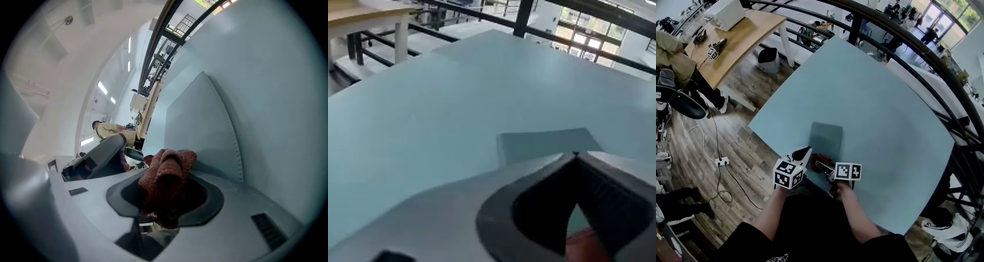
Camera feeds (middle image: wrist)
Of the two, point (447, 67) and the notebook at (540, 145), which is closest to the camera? notebook at (540, 145)
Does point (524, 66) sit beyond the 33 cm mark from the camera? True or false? true
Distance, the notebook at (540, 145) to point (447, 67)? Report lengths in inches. 11
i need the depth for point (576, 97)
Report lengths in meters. 0.39
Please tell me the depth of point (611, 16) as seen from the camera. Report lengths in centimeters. 53
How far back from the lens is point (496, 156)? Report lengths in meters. 0.25
